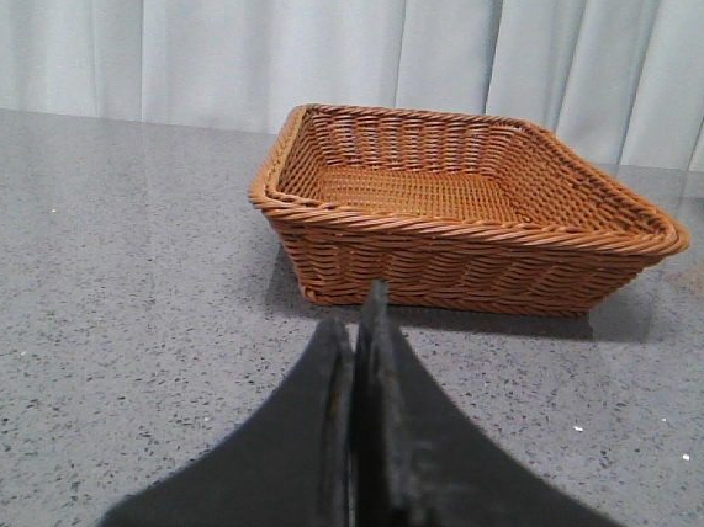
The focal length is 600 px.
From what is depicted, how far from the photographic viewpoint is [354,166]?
0.601m

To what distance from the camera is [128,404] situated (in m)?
0.260

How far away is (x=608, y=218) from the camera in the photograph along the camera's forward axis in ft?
1.295

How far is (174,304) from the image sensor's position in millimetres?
339

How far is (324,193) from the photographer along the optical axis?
0.516 m

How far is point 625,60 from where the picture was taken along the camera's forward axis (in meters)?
0.746

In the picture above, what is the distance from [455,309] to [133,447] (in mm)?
194

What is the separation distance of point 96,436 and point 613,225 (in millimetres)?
317

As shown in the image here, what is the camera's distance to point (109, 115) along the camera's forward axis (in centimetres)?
76.1

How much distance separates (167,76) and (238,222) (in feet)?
1.203

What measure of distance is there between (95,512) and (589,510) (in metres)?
0.189

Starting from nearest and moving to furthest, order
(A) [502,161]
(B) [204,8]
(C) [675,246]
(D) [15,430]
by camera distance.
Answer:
(D) [15,430] < (C) [675,246] < (A) [502,161] < (B) [204,8]

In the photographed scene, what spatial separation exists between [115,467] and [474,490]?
0.196 meters

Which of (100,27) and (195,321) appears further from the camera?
(100,27)

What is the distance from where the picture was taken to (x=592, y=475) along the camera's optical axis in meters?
0.243

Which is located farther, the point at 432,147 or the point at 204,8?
the point at 204,8

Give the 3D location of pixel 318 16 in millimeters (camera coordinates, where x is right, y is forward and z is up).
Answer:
(-40, 711, 296)

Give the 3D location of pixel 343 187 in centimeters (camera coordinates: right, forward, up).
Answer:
(-0.8, 53.6, 6.8)

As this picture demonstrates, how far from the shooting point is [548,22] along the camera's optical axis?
709 mm

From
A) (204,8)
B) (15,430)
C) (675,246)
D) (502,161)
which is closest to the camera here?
(15,430)

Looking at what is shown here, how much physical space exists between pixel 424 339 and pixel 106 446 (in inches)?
6.41

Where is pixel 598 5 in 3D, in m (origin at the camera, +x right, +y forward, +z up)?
(0.294, 0.705, 0.308)

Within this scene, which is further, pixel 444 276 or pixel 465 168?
pixel 465 168
